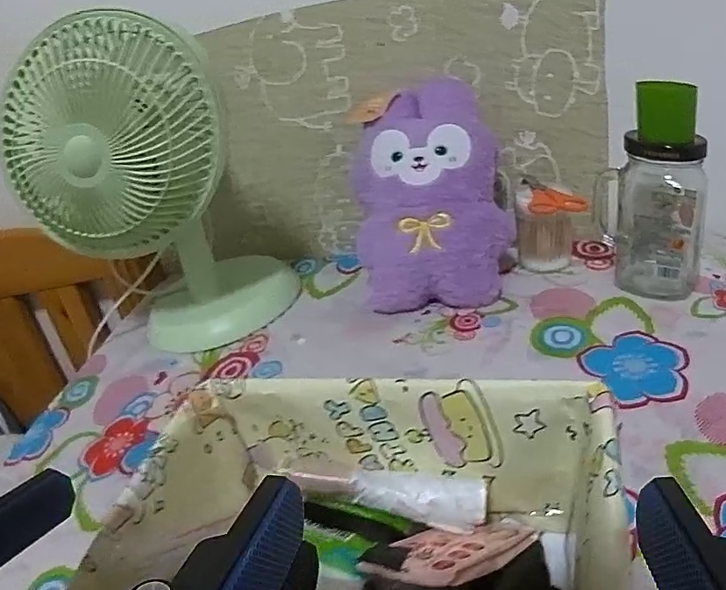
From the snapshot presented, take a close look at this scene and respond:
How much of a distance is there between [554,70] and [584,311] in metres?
0.25

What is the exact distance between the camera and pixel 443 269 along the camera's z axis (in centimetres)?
45.5

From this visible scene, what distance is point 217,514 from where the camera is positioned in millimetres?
247

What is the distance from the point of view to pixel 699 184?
37.0 centimetres

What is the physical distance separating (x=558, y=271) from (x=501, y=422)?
0.31 metres

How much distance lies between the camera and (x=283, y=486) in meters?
0.11

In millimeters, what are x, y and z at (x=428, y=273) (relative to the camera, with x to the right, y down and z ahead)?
(55, -19, 459)

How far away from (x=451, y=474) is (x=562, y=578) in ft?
0.23

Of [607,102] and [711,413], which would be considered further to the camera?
[607,102]

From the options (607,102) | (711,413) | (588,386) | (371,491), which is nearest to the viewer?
(588,386)

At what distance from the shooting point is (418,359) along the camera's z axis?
1.362 feet

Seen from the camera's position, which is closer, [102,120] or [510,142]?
[102,120]

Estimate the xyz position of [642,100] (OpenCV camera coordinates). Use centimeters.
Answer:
(21.4, -16.2, 37.0)

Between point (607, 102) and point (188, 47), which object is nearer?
point (188, 47)

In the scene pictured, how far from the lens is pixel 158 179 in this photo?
39.4cm

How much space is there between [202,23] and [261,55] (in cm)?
8.4

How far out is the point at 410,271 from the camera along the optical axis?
0.46 metres

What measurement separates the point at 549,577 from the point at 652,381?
19.1 cm

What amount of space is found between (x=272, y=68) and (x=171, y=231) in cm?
22.2

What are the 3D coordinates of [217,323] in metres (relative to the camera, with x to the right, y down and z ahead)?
(-0.139, 0.024, 0.501)

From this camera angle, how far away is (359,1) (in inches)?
19.46

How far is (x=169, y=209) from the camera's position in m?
0.42

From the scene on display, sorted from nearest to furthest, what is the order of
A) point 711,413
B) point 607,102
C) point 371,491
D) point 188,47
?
1. point 371,491
2. point 711,413
3. point 188,47
4. point 607,102
